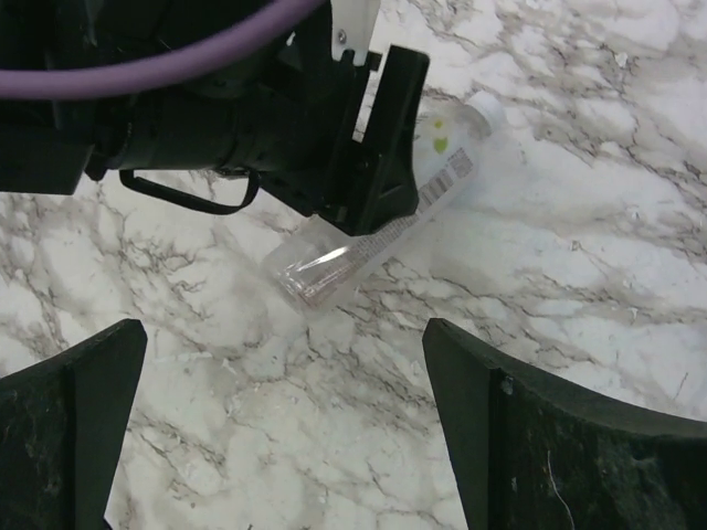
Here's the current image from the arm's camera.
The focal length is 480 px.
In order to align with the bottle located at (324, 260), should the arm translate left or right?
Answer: right
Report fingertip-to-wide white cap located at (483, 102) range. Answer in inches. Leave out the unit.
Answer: 12.5
